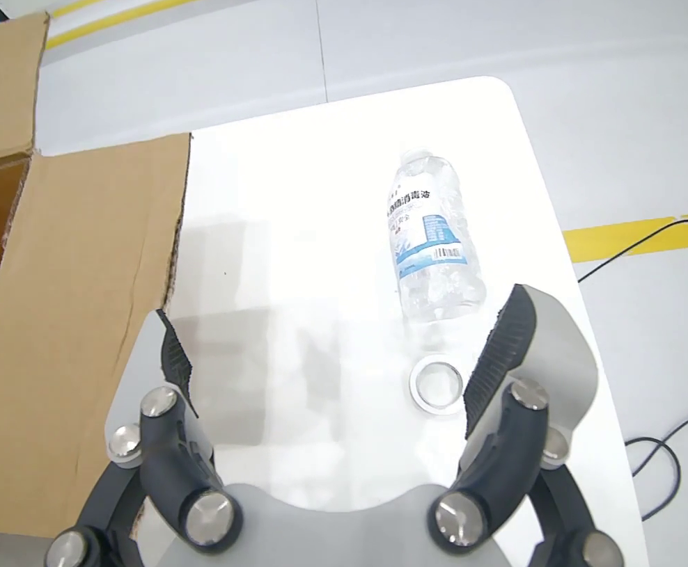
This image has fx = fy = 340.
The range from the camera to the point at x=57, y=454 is 17 cm.
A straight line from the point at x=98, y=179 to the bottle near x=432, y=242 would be 23 cm long.
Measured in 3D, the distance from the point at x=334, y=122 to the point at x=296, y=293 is 21 cm.
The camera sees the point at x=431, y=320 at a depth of 30 cm.
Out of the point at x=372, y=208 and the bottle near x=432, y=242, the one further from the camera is the point at x=372, y=208.
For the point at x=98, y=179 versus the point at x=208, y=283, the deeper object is the point at x=208, y=283.
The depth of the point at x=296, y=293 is 34 cm.
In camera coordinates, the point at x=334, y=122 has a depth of 40 cm.
